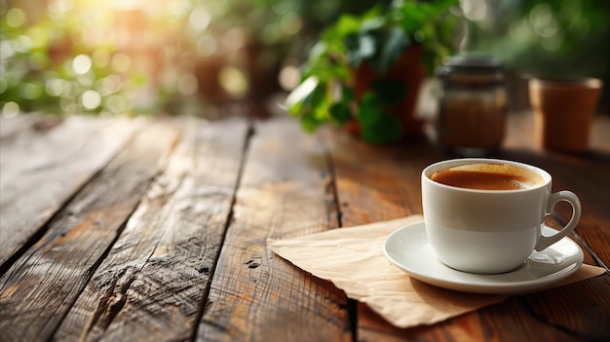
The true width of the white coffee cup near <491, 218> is 11.6 centimetres.
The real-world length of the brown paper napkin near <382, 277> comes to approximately 25.7 centimetres.
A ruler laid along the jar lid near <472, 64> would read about 7.2 centimetres.
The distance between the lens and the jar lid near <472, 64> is 110.3 centimetres.
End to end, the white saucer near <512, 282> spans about 14.6 centimetres.
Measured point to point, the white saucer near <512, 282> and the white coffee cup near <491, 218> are 5.1 centimetres apart.
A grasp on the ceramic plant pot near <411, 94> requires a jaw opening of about 10.8 centimetres.
